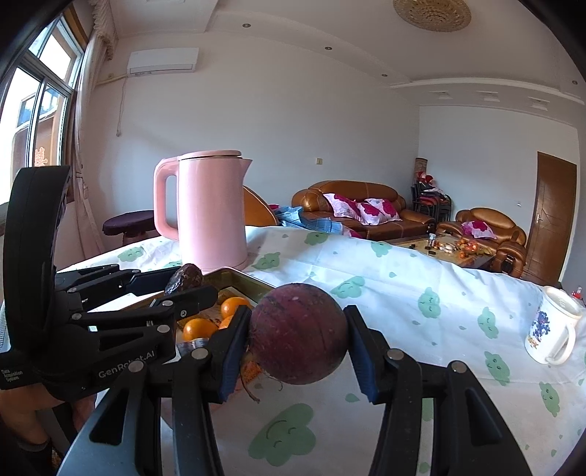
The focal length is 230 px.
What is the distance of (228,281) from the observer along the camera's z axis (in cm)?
33.7

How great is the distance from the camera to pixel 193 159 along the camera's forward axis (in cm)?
33.1

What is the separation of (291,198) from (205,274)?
8.660 feet

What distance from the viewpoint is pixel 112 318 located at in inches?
3.49

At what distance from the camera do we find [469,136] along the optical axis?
2799mm

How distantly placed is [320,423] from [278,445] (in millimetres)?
41

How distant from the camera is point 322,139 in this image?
110.16 inches

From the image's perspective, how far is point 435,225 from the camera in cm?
308.0

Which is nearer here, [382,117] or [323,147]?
[323,147]

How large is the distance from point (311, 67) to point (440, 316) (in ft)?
11.101

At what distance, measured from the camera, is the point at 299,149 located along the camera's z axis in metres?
2.691

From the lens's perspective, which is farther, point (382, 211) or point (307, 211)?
point (382, 211)

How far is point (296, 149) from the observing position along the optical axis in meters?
2.671

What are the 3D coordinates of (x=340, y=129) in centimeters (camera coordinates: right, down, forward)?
(64.4, -178.8, 287.5)

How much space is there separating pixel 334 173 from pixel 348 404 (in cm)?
318.6

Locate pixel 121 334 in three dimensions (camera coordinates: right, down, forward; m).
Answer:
(-0.086, 0.040, 0.080)

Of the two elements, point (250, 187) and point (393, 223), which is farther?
point (393, 223)

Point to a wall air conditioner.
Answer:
(163,60)
